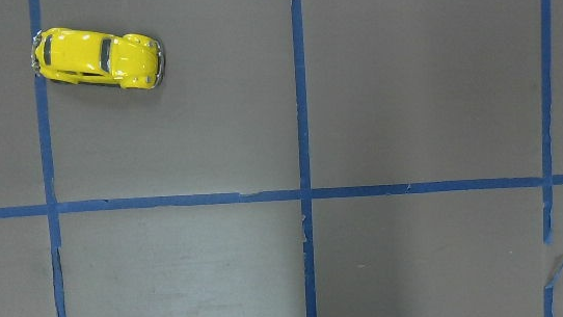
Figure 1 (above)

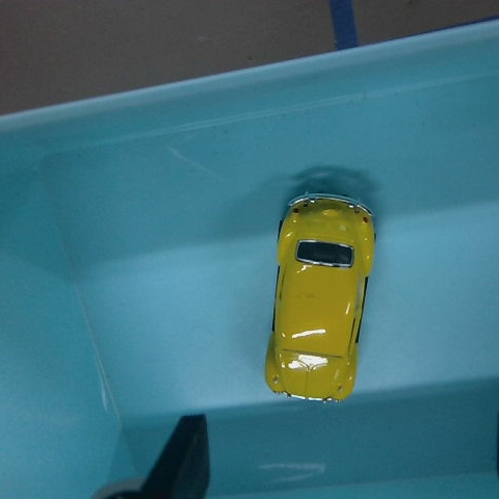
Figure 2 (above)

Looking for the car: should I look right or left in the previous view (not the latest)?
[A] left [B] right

[A] left

